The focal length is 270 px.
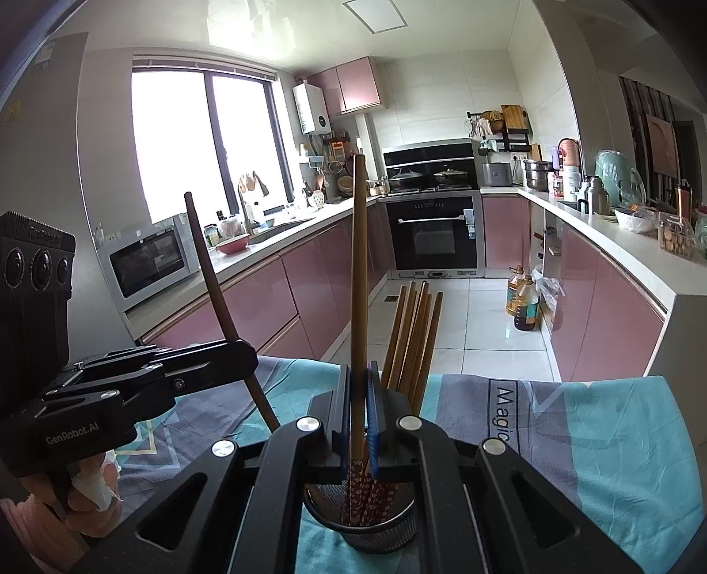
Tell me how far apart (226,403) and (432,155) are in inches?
99.48

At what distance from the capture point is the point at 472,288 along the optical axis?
2.044 m

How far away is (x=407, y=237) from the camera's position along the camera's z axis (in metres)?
2.257

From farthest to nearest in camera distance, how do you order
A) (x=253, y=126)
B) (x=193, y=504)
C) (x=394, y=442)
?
(x=253, y=126) → (x=394, y=442) → (x=193, y=504)

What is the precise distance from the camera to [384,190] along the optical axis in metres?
2.419

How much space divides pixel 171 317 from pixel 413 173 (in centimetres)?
216.1

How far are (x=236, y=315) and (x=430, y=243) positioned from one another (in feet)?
5.811

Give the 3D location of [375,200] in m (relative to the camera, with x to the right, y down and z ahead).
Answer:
(0.167, -0.884, 2.164)

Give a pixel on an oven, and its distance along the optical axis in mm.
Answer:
(435,234), 2149 mm

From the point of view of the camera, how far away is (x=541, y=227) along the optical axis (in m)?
1.319

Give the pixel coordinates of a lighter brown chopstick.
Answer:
(359,274)

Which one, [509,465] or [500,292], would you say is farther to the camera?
[500,292]

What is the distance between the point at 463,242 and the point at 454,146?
927 millimetres

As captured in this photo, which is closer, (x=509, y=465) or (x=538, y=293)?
(x=509, y=465)

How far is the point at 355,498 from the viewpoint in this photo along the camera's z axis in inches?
6.62

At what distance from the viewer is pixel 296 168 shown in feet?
6.856

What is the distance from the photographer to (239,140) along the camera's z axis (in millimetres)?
1613

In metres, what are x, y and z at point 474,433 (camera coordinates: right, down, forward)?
(0.127, 0.136, 0.246)

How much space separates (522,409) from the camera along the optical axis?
0.252m
